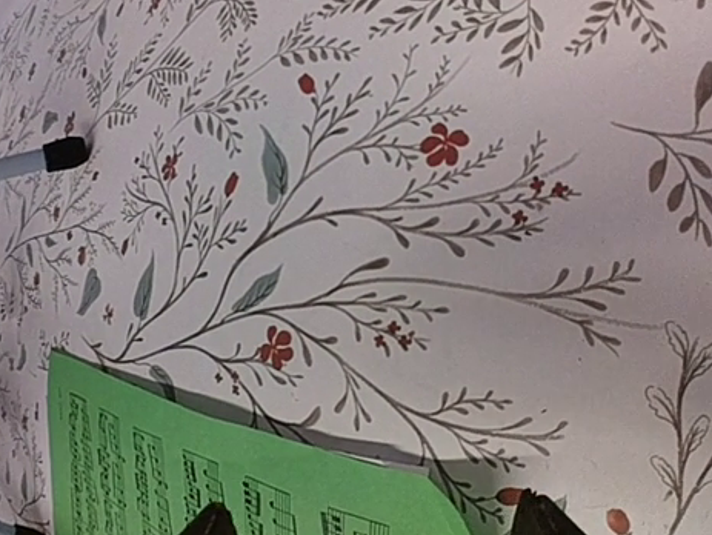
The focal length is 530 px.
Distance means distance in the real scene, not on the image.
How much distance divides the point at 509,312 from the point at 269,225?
0.094 m

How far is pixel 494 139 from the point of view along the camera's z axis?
142mm

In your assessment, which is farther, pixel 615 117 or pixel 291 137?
pixel 291 137

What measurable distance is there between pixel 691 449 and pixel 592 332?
40mm

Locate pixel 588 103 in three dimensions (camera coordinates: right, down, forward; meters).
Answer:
(0.062, -0.044, 0.126)

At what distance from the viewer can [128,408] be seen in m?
0.233

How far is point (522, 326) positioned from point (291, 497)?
0.100m

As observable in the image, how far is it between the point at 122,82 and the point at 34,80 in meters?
0.184

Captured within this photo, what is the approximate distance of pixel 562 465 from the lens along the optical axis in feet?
0.406

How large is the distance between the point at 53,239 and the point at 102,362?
10.7 centimetres

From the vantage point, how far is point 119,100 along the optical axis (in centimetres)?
26.9

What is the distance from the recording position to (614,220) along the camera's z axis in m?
0.121

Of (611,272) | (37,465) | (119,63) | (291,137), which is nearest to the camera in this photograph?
(611,272)

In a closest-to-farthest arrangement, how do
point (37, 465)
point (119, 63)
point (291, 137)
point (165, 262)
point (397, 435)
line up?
point (397, 435) < point (291, 137) < point (165, 262) < point (119, 63) < point (37, 465)

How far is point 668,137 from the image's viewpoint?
11.4cm

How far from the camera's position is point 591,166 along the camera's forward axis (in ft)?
0.412

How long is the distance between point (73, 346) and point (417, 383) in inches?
8.94

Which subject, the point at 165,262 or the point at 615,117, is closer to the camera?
the point at 615,117

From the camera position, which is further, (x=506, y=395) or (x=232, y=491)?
(x=232, y=491)

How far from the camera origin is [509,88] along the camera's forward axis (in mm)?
140

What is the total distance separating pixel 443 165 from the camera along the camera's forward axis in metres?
0.151

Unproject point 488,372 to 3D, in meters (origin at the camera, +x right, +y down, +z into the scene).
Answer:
(0.036, 0.029, 0.138)

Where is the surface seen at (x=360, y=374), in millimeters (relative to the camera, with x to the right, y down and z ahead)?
(1, 33, 162)
